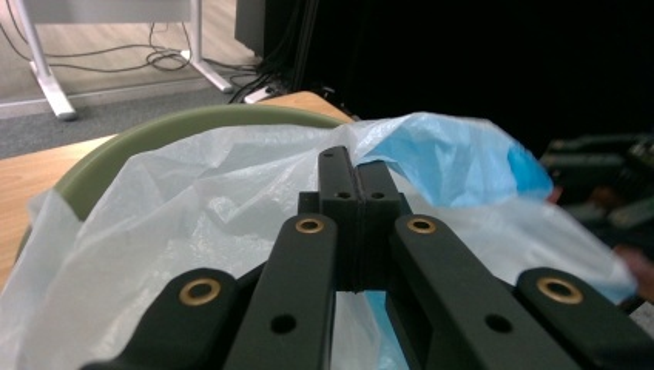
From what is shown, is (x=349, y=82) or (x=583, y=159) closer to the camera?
(x=583, y=159)

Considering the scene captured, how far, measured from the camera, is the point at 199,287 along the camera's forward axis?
6.1cm

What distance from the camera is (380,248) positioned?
8.9cm

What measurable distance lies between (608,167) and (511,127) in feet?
3.245

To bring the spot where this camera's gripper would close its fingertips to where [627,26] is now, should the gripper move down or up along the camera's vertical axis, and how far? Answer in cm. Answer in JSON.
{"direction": "up", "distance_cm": 38.6}

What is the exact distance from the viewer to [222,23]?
249.7 centimetres

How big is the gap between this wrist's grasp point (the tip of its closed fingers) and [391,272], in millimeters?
39

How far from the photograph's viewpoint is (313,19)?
1455 mm

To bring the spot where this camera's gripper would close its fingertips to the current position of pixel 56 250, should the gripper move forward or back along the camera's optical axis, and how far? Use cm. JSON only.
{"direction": "forward", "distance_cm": 2.4}

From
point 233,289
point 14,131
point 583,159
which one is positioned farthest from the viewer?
point 14,131

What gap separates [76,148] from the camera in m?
0.434

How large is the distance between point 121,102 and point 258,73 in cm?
74.9

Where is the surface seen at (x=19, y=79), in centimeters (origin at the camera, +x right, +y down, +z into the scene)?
(-135.0, -46.4, 145.9)

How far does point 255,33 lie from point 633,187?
190.1 cm

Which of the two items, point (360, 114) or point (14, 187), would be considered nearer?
point (14, 187)

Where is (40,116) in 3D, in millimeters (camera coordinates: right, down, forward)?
(-1159, -278, 1345)

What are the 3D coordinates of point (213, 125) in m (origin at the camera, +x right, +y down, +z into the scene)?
(-0.075, -0.040, 0.222)

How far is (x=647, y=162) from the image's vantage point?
8.29 inches

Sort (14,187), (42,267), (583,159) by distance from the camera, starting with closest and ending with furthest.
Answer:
1. (42,267)
2. (583,159)
3. (14,187)

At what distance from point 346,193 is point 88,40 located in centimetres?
239.0

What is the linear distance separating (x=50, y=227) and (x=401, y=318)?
0.451ft

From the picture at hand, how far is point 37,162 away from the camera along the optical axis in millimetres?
402

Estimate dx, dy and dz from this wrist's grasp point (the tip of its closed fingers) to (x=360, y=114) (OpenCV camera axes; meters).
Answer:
(0.156, -0.334, 1.510)

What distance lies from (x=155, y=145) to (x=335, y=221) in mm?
154

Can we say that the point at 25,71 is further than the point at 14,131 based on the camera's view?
Yes

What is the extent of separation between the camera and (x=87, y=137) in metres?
1.318

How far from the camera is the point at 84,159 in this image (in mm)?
163
